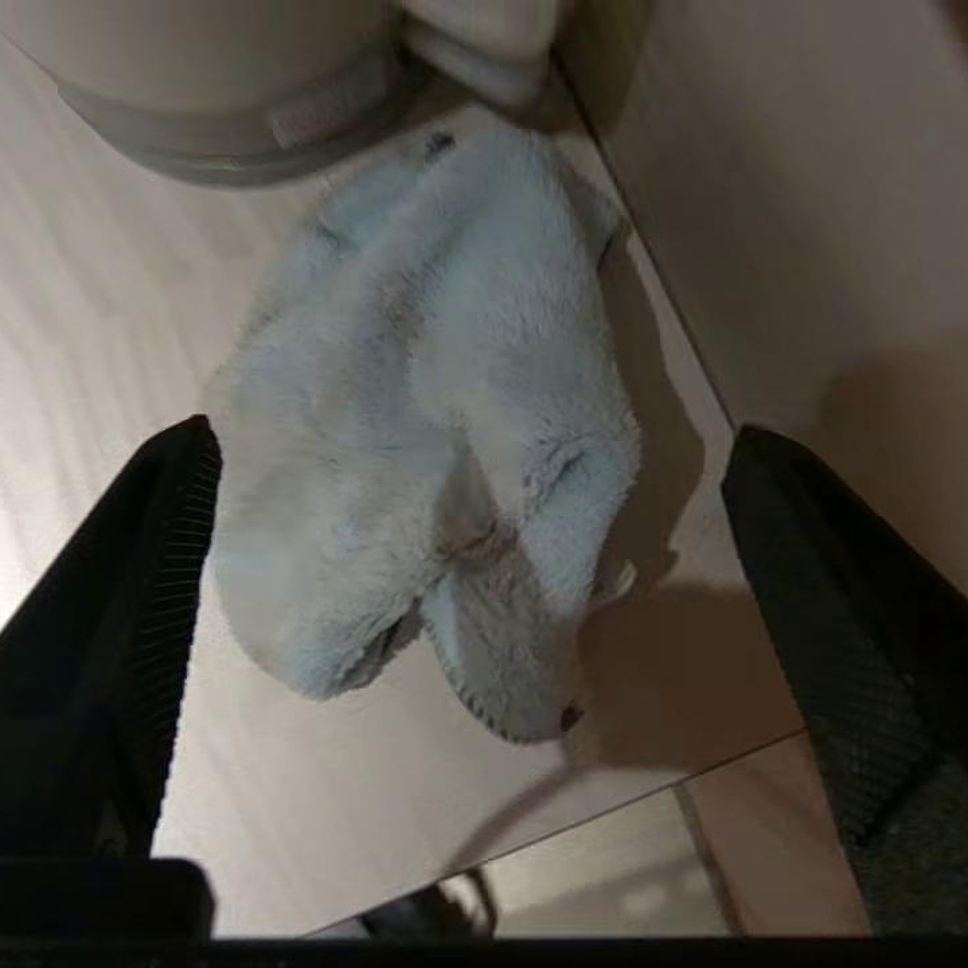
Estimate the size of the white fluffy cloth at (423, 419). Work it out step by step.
Actual size ~ 16.5 cm
Opposite edges: (368, 680), (486, 128)
Apparent size = sqrt((486 - 368)**2 + (680 - 128)**2) = 564 px
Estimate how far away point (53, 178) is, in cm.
30.4
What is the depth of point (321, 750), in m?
0.28
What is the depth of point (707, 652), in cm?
27.2
